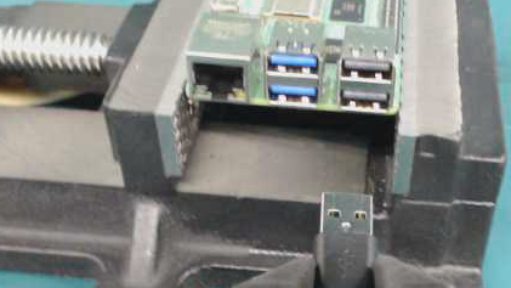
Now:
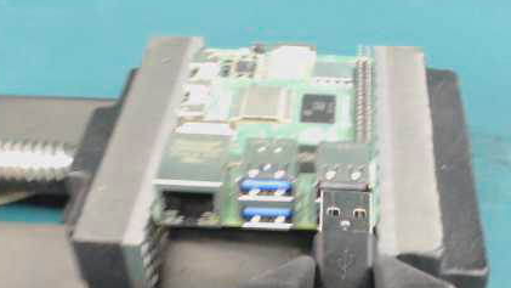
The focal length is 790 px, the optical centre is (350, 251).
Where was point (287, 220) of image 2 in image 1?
[312, 100]
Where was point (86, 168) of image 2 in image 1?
[122, 55]
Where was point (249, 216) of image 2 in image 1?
[276, 94]
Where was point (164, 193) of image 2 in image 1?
[195, 66]
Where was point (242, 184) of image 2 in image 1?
[270, 59]
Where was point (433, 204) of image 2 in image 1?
[454, 95]
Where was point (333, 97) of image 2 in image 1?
[362, 0]
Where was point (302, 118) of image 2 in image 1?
[332, 16]
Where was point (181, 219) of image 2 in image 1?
[211, 95]
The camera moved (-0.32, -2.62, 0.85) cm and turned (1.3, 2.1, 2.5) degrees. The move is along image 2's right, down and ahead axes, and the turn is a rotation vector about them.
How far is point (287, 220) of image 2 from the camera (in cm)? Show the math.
In image 1: (312, 100)
Lens distortion: small
Without the rotation = (312, 100) rotated by (-1.3, -2.1, -2.5) degrees = (277, 121)
Disparity in y = 121 - 220 = -99 px
Pixels from centre = 121 - 251 = -130 px
Depth = (focal length · move down - pixels from centre · move ahead) / disparity = (790 · (-2.62) - (-130) · 0.85) / (-99) = (-2069.8 - (-110.5)) / (-99) = -1959.3 / (-99) = 19.8 cm
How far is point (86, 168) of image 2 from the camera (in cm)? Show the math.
In image 1: (122, 55)
Lens distortion: small
Without the rotation = (122, 55) rotated by (-1.3, -2.1, -2.5) degrees = (84, 83)
Disparity in y = 83 - 168 = -85 px
Pixels from centre = 83 - 251 = -168 px
Depth = (focal length · move down - pixels from centre · move ahead) / disparity = (790 · (-2.62) - (-168) · 0.85) / (-85) = (-2069.8 - (-142.8)) / (-85) = -1927 / (-85) = 22.7 cm
